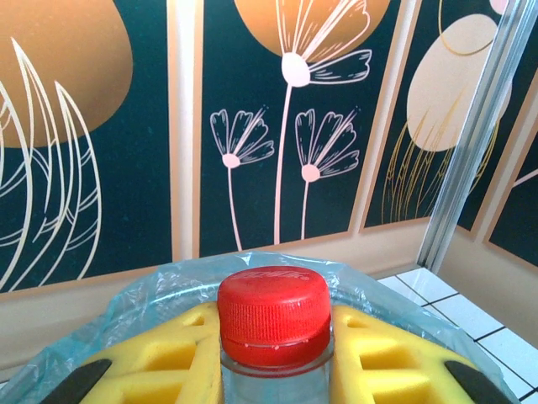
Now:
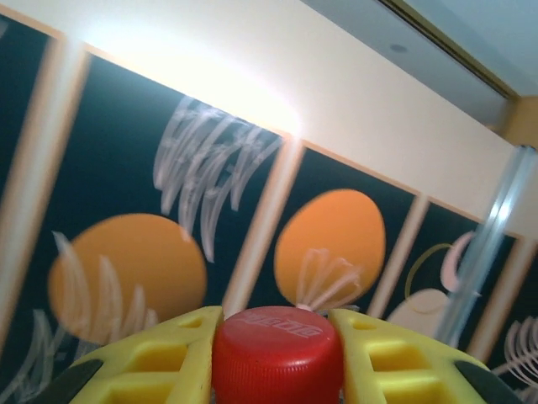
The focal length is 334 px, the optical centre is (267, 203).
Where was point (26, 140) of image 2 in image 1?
out of view
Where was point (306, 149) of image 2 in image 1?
out of view
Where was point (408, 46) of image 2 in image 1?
out of view
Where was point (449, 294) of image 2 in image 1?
[499, 19]
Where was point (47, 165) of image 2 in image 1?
out of view
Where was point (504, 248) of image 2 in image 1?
out of view
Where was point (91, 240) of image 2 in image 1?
out of view
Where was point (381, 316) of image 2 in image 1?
[407, 66]
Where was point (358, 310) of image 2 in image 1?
[373, 57]
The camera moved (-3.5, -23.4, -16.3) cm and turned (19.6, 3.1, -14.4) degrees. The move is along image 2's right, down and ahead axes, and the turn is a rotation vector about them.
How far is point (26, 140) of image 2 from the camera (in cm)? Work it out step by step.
In image 1: out of view, so can't triangulate
Depth ≈ 42.3 cm
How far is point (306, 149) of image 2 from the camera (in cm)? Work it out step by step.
In image 1: out of view, so can't triangulate
Depth ≈ 58.9 cm
